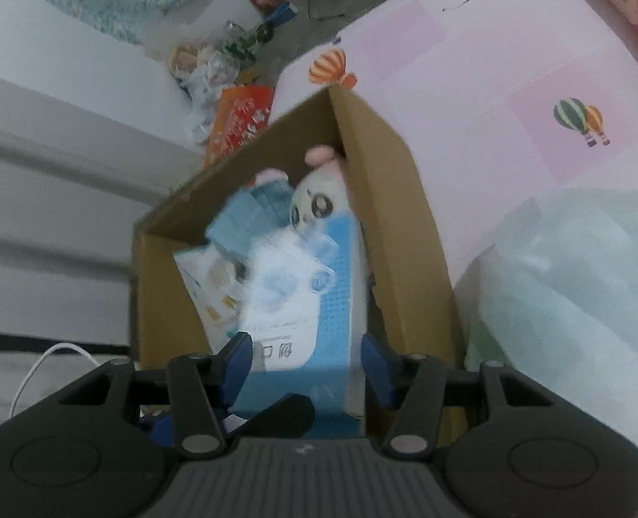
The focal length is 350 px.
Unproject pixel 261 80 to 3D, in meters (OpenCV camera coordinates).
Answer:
(-0.259, -0.832, 1.476)

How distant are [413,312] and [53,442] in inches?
6.38

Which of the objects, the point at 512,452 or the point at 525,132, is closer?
the point at 512,452

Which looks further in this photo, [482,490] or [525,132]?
[525,132]

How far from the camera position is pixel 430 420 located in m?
0.066

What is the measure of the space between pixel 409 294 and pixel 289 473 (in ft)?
0.456

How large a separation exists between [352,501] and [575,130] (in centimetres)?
34.1

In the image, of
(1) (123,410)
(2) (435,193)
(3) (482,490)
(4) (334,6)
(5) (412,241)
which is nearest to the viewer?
(3) (482,490)

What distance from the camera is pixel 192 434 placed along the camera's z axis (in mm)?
59

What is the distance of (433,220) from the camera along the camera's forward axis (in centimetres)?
31.2

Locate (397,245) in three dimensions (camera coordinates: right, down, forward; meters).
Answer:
(0.045, -0.008, 0.196)

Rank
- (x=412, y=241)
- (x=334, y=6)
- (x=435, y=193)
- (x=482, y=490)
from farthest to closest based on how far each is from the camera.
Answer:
(x=334, y=6) → (x=435, y=193) → (x=412, y=241) → (x=482, y=490)

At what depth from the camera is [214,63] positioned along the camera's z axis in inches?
59.12

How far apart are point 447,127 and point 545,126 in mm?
104

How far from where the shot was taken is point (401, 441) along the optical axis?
0.196 ft

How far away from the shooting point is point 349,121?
22.2 cm

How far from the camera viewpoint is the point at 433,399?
0.073 m

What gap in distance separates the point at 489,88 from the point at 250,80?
4.778 feet

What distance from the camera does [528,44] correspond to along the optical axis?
28.4 cm

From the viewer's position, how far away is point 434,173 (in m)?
0.329

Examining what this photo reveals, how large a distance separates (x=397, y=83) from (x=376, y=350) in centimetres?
37.0

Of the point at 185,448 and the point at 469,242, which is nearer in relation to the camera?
the point at 185,448

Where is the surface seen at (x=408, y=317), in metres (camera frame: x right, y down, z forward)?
(0.044, 0.028, 0.168)
